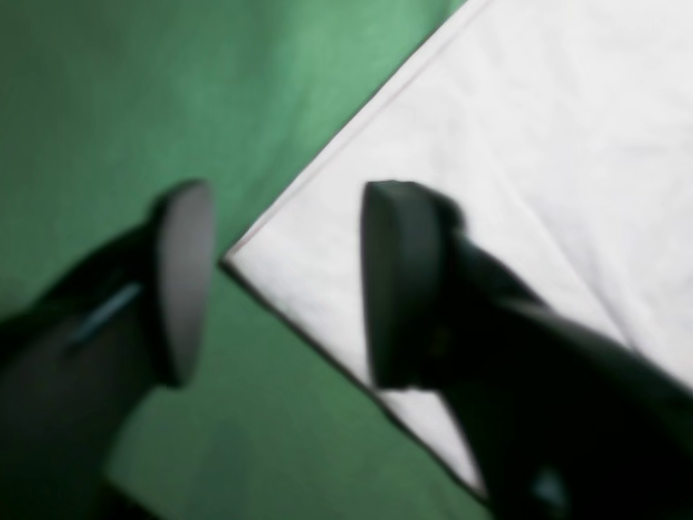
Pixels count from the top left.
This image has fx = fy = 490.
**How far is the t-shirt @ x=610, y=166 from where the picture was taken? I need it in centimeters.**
About 29.6 centimeters

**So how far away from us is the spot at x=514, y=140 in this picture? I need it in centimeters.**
About 26.0 centimeters

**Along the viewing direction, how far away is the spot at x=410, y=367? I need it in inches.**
About 3.8 inches

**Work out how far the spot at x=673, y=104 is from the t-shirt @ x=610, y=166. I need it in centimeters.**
About 7.7 centimeters

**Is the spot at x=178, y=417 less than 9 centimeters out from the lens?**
No

